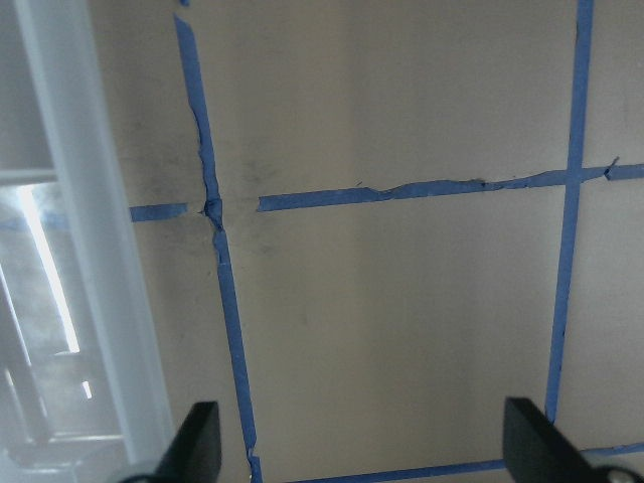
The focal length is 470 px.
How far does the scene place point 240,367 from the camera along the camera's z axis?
34.3 cm

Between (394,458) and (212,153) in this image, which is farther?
(394,458)

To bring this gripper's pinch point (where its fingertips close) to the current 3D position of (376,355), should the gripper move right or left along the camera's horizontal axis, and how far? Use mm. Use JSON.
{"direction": "right", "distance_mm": 26}

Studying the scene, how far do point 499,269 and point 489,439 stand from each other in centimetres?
15.0

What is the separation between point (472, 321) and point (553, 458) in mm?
235

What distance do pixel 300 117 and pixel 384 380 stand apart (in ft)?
0.670

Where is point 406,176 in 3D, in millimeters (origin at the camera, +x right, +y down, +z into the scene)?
(51, -40, 305)

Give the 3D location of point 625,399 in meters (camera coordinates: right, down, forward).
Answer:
(0.240, 0.131, 0.373)

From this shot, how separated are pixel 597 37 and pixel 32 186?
36.3cm

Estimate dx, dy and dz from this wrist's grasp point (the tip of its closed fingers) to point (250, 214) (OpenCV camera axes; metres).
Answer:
(-0.062, -0.076, 0.147)

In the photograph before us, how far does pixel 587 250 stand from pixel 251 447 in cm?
29.2

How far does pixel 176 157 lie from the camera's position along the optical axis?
29.2cm

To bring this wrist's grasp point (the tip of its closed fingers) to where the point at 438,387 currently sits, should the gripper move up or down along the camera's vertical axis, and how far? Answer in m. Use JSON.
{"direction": "down", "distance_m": 0.055}

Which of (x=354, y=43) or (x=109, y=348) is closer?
(x=354, y=43)

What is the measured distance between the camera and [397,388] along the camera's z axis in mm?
357

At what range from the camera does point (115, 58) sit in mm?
272

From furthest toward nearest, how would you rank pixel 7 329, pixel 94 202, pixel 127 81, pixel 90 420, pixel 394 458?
pixel 394 458 → pixel 90 420 → pixel 7 329 → pixel 94 202 → pixel 127 81

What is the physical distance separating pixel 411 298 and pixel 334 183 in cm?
10.0

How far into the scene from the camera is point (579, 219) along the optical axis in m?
0.321

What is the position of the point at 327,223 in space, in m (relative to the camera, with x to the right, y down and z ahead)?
(0.000, -0.010, 0.312)

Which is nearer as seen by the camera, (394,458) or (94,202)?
(94,202)

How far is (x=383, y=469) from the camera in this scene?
0.381 meters

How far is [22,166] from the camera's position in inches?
11.36

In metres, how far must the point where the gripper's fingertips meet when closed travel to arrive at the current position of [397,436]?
0.238

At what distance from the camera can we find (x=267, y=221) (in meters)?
0.309

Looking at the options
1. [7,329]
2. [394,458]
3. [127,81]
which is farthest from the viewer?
[394,458]

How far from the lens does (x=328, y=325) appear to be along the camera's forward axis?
13.24 inches
